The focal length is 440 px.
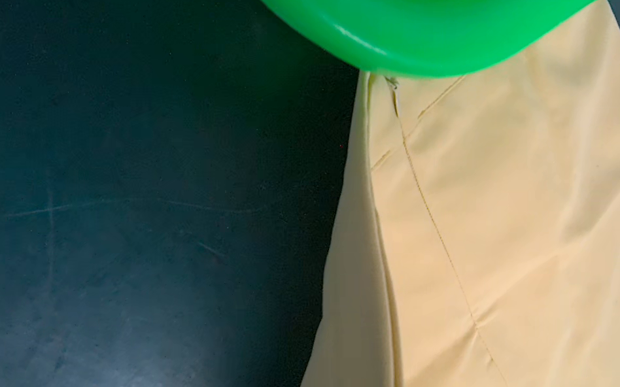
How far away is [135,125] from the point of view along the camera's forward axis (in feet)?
0.590

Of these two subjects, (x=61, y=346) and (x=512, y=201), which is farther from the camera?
(x=512, y=201)

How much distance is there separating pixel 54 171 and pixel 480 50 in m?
0.144

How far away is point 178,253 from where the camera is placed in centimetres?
18.7

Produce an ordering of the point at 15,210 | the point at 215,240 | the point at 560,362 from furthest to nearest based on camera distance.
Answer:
the point at 560,362, the point at 215,240, the point at 15,210

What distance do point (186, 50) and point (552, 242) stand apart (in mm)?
211

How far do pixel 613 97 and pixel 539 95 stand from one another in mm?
75

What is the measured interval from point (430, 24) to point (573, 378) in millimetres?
266

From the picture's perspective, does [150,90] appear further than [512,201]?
No

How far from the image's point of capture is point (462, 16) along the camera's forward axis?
4.53 inches

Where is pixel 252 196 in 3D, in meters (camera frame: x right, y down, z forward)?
(-0.022, 0.002, 0.195)

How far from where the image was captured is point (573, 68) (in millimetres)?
244

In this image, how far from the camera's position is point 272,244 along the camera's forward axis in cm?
19.9

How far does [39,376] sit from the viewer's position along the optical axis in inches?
6.79

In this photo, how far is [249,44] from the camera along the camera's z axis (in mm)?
192

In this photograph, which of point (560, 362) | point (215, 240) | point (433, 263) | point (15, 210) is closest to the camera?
point (15, 210)

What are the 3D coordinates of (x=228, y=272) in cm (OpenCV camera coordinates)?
(-3.2, 3.2, 19.4)

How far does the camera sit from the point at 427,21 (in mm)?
111

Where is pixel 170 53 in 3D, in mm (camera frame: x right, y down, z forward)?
(-48, -46, 182)

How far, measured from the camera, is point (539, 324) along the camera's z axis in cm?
24.2

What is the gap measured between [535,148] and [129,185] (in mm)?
198

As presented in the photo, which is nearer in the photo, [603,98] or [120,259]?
[120,259]

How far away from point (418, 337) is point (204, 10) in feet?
0.531
